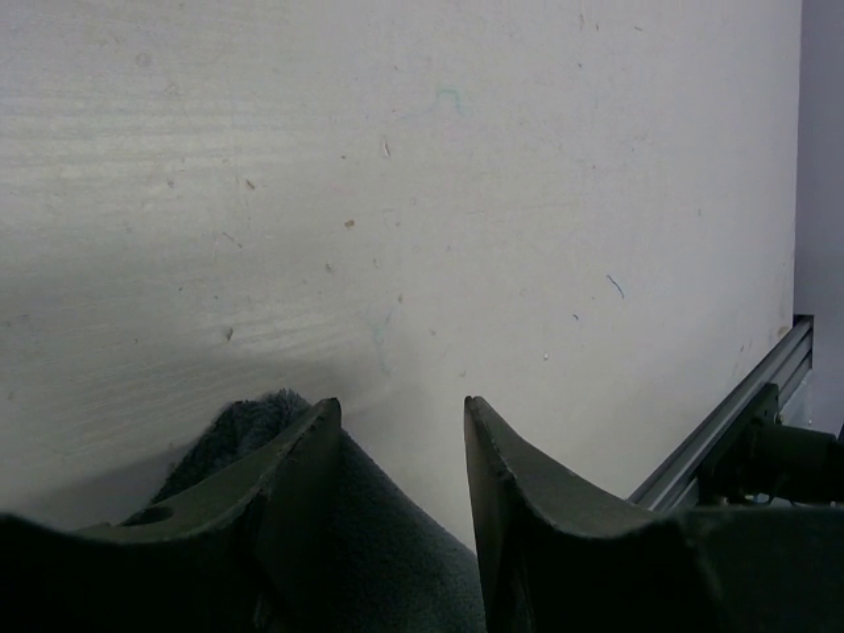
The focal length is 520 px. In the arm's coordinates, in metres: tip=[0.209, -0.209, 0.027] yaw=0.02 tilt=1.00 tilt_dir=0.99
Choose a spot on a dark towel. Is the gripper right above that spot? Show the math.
Dark towel: at (397, 574)
Spot straight below the gripper: (354, 392)
Offset right in the image ≈ -0.008 m (measured in the arm's xy plane; from this camera angle, the point appears right of the landing spot)
Offset up in the image ≈ -0.045 m
Image right, in the arm's axes = (cos(yaw), sin(yaw)) = (cos(0.02), sin(0.02)) = (1.000, 0.020)
Image up, in the arm's axes = (-sin(yaw), cos(yaw)) = (-0.020, 1.000)
Move = offset right · image right + offset up · image up = -0.008 · (1.000, 0.020) + (-0.045) · (-0.020, 1.000) = (-0.007, -0.045) m
Target = tip + move = (0.209, -0.209) + (-0.007, -0.045) = (0.202, -0.254) m
Distance to move = √((-0.007)² + (-0.045)²) = 0.046 m
Lined up (within 0.02 m)? 0.046 ≥ 0.02, so no
